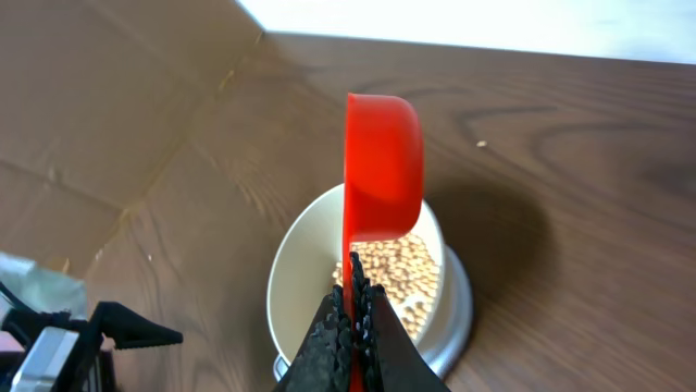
Give the 3D distance separating the spot at (x=513, y=173) and the bowl at (x=306, y=245).
8.5 inches

From the camera, how far is the scoop at (x=381, y=163)?
4.3 inches

Estimate the camera's range to the spot at (x=202, y=49).
34.2 inches

For this image, determine the depth of the bowl at (x=306, y=245).
13.7 inches

What depth does the camera see the spot at (x=425, y=347) at?
10.4 inches

Okay, the spot at (x=208, y=34) versus the spot at (x=513, y=173): which one's closer to the camera?
The spot at (x=513, y=173)

